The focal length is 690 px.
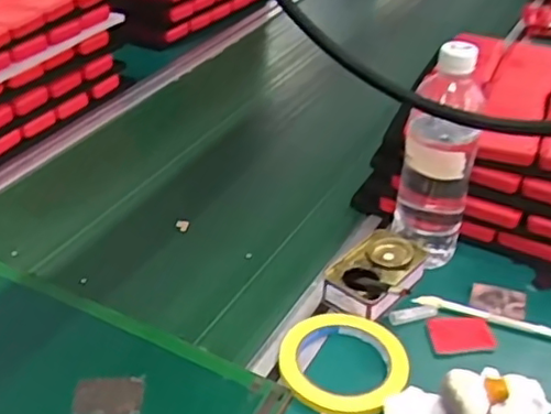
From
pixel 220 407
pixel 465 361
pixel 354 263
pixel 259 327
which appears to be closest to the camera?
pixel 220 407

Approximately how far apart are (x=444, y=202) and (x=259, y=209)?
23.2 cm

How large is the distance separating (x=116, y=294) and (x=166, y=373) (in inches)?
11.38

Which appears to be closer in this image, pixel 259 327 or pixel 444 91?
pixel 444 91

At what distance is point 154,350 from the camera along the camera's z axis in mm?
584

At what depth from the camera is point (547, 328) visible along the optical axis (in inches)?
24.69

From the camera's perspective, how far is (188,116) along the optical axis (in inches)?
30.08

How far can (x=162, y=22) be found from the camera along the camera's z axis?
1.458 meters

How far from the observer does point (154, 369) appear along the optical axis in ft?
1.859

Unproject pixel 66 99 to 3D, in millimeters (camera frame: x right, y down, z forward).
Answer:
(-336, -173, 1087)

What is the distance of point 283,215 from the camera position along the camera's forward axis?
0.813 m

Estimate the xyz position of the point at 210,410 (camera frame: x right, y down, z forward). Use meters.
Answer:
(-0.051, 0.161, 0.540)

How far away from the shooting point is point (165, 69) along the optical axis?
1.299 meters

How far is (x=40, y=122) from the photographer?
103.7cm

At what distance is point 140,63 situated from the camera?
127.9 centimetres

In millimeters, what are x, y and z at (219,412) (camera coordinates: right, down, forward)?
(-44, 162, 539)

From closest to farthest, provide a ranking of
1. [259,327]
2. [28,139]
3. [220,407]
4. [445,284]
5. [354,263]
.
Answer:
1. [220,407]
2. [354,263]
3. [445,284]
4. [259,327]
5. [28,139]

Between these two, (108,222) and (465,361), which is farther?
(108,222)

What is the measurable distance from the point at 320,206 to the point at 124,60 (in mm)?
621

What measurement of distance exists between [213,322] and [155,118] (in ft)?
0.873

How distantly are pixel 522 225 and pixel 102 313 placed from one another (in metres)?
0.419

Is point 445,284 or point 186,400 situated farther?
point 445,284

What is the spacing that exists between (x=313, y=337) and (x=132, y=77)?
31.18 inches
